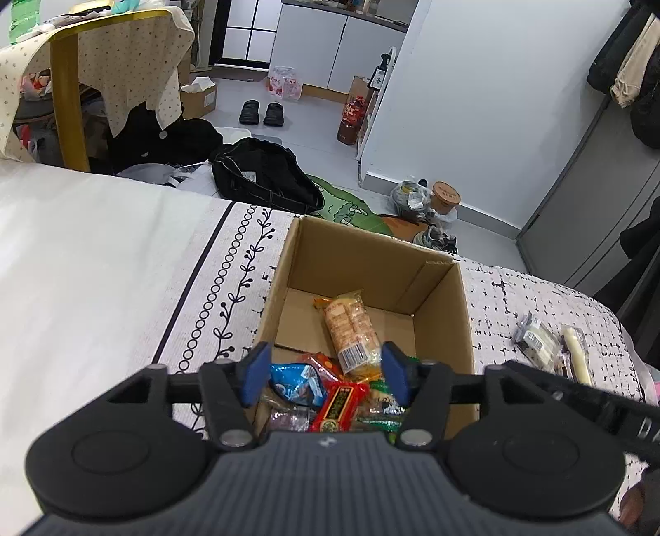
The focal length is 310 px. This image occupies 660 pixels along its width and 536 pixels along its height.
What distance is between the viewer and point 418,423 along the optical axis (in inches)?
2.55

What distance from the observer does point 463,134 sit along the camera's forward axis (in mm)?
1153

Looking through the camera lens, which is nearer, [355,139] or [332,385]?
[332,385]

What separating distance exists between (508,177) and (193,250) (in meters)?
1.451

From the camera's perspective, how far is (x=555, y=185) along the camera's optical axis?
1191 mm

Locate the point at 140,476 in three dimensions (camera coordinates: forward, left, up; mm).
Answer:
(41, 36, -39)

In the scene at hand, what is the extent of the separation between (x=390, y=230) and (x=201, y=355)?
3.413ft

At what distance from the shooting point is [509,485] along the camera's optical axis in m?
0.040

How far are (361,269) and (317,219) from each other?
6.7 cm

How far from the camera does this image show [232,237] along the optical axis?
0.361 metres

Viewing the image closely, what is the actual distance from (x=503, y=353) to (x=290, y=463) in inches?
14.78

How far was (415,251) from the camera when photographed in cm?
27.3

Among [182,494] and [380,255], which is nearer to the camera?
[182,494]

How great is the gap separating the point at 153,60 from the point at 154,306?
79.7cm

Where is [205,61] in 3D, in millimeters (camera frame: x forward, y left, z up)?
(2241, 1162, 2043)

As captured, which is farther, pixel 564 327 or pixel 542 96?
pixel 542 96

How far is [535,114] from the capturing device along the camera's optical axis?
982 millimetres

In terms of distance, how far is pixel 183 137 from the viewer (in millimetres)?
1085

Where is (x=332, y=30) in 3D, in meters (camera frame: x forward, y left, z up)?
(1.723, -0.040, 1.793)

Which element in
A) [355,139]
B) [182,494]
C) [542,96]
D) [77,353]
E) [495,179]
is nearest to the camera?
[182,494]

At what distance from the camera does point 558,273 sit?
3.662 ft

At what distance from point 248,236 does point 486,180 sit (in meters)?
1.325

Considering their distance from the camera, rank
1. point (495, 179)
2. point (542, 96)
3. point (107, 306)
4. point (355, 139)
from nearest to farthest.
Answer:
1. point (107, 306)
2. point (542, 96)
3. point (495, 179)
4. point (355, 139)
